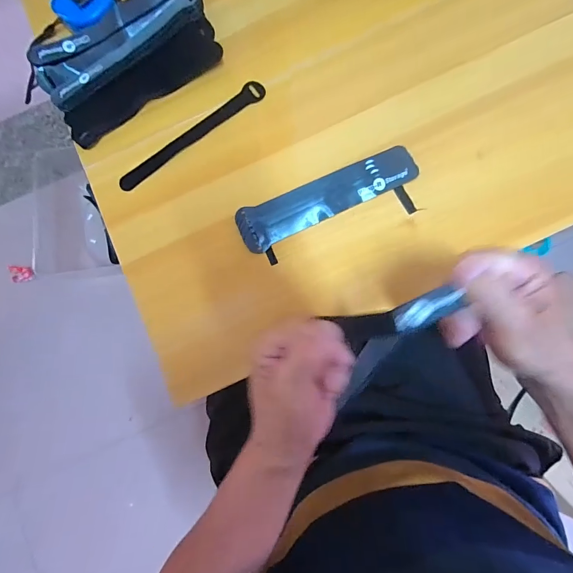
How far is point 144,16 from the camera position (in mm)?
415

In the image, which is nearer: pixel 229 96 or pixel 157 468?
pixel 229 96

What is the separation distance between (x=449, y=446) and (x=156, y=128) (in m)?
0.492

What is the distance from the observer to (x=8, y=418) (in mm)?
972

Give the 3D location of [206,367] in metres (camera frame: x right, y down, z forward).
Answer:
(-0.083, 0.084, 0.379)

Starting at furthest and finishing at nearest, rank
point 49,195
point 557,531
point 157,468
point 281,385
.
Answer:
point 157,468, point 49,195, point 557,531, point 281,385

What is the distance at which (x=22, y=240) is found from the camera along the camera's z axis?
3.340ft

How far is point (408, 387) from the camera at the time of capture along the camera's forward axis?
16.42 inches

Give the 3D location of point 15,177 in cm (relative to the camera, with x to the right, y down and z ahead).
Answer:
(-74.0, -29.7, 99.3)

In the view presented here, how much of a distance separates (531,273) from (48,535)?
4.169 ft

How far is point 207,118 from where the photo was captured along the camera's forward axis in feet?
1.404

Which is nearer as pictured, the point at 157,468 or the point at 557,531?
the point at 557,531

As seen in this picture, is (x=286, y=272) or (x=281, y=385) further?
(x=286, y=272)

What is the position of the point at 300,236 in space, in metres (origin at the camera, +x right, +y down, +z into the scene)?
(0.015, -0.054, 0.395)

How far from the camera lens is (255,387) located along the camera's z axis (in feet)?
0.897

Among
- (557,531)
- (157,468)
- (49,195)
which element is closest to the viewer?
(557,531)

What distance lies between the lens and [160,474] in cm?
104.1

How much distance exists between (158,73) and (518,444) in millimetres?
577

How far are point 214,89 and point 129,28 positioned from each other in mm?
115

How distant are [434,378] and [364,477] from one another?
140 millimetres

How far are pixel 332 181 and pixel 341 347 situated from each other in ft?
0.711

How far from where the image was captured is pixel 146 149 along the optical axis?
1.401 feet

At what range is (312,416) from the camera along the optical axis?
0.272m
